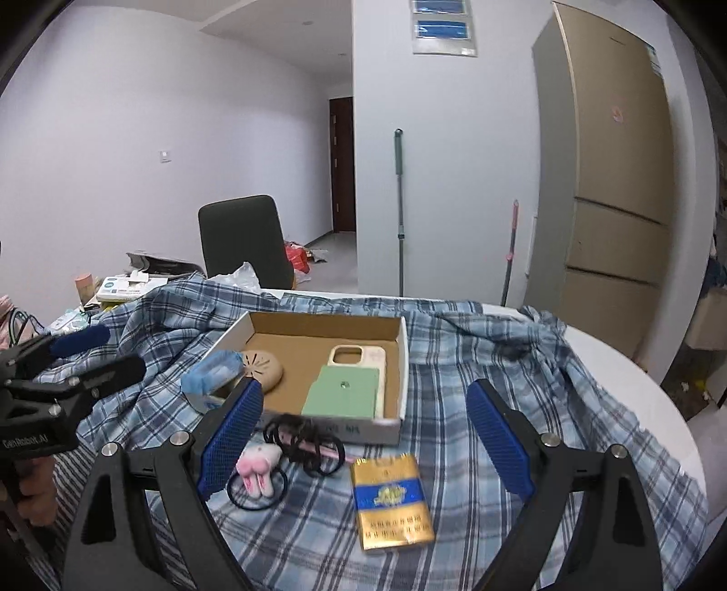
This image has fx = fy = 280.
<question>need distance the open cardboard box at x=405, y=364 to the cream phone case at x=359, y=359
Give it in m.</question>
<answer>0.085 m</answer>
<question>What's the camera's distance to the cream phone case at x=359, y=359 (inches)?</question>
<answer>14.2 in</answer>
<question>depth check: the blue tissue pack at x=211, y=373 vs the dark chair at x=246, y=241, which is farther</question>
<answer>The dark chair</answer>
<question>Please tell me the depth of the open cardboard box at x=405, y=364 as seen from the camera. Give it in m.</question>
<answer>0.292 m</answer>
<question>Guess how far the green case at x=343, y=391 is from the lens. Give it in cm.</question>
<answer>28.4 cm</answer>
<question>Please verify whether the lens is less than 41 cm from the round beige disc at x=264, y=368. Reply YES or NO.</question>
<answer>YES</answer>
